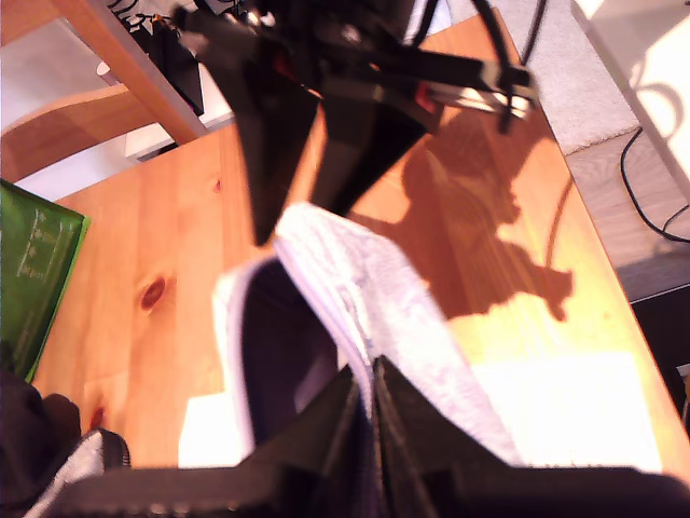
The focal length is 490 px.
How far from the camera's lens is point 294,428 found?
0.303 feet

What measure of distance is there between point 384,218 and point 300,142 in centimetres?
14.3

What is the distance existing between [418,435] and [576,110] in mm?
1300

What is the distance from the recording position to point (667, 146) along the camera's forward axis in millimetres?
303

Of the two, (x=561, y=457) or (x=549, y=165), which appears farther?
(x=549, y=165)

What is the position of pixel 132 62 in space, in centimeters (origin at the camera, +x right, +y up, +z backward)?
(-22.5, 20.8, -50.2)

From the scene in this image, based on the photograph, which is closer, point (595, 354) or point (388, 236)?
point (595, 354)

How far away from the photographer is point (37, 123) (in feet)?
1.848

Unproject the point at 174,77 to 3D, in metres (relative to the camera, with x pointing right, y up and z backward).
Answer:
(-0.372, 0.392, -1.025)

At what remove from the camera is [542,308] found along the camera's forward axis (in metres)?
0.296

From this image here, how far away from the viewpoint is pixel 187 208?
1.476 ft

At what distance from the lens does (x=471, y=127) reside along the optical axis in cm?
36.6

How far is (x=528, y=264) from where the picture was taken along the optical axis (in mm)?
310

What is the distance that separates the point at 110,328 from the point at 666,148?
44.3 centimetres

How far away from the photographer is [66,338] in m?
0.443

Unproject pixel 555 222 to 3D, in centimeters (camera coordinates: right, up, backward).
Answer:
(13.1, 2.7, -31.4)

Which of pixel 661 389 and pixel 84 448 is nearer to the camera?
pixel 661 389

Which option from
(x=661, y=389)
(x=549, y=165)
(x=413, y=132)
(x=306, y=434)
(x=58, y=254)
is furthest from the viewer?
(x=58, y=254)

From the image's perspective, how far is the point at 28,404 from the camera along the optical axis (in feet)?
1.167

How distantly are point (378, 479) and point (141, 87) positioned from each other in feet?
1.741

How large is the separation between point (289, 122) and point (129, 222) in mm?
312

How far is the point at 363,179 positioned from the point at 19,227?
1.189ft

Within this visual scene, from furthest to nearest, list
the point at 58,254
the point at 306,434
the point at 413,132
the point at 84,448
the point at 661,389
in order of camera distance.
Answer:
1. the point at 58,254
2. the point at 84,448
3. the point at 661,389
4. the point at 413,132
5. the point at 306,434
